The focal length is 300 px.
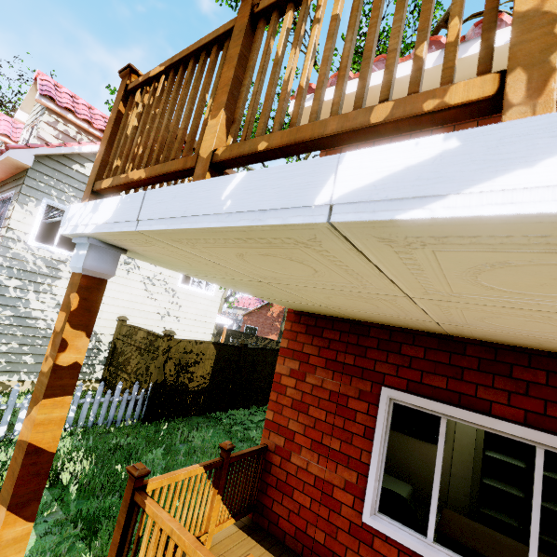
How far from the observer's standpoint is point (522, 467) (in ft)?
15.2

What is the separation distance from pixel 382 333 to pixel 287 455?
2.00m

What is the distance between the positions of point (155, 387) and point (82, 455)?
2.65 m

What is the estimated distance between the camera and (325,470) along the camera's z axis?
3.52m

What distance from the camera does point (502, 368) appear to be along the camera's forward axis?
2.85 meters

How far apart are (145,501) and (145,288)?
31.6 ft

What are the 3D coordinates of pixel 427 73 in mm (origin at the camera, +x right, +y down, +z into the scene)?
(1730, -2375, 3462)

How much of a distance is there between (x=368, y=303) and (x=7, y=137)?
15812 millimetres

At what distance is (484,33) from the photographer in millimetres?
769

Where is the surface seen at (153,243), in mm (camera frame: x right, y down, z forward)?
(-678, -189, 1617)

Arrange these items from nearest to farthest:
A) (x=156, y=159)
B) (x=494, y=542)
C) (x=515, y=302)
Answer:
1. (x=515, y=302)
2. (x=156, y=159)
3. (x=494, y=542)

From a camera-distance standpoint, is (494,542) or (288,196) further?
(494,542)

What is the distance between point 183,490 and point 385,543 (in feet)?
6.93

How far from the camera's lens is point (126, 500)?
8.20ft

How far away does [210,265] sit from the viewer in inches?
77.3

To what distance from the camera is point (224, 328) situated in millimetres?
17405

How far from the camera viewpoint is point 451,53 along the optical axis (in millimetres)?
808

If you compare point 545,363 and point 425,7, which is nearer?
point 425,7

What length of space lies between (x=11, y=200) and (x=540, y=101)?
36.6ft

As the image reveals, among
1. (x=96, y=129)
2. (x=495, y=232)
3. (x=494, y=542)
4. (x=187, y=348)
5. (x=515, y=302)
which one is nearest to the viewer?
(x=495, y=232)

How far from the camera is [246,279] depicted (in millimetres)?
2258

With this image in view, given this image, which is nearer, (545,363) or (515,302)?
(515,302)

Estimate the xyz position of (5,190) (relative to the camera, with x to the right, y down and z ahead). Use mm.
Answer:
(-8410, -2708, 9191)
